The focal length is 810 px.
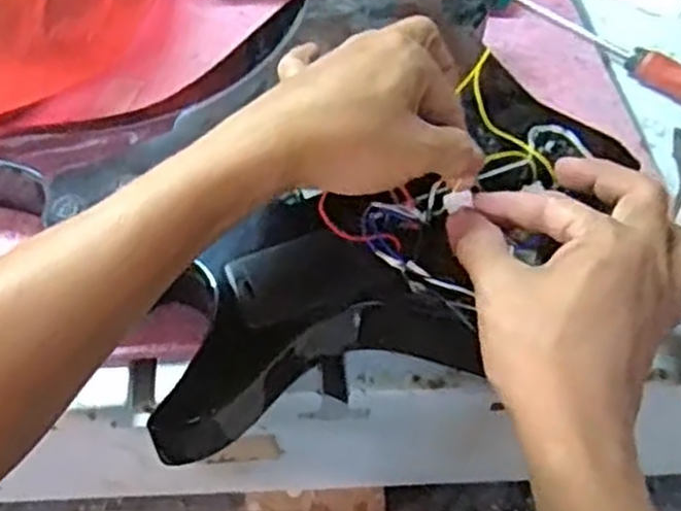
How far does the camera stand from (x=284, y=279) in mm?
401

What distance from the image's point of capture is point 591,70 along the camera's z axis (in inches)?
22.59

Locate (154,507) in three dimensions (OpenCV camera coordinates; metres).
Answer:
(-0.130, 0.173, 0.548)

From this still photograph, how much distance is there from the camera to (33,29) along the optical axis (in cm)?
46.8

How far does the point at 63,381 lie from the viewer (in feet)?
1.036

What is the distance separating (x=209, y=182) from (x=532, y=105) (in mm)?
227

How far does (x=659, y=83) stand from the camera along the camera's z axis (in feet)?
1.860

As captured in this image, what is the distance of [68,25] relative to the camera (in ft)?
1.595

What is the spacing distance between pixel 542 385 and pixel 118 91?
1.175 ft

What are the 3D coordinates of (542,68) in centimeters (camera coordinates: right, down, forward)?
(13.3, -12.7, 57.0)

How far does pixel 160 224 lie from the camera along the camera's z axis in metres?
0.313

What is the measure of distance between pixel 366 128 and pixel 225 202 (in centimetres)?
7.0

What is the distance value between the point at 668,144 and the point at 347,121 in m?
0.282

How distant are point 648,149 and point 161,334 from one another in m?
0.326

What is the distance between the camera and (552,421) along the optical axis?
338 millimetres

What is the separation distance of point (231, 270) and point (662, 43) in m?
0.381

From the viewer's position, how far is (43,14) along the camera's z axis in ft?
1.533

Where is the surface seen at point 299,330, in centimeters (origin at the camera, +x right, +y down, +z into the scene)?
(-2.1, 3.5, 38.8)
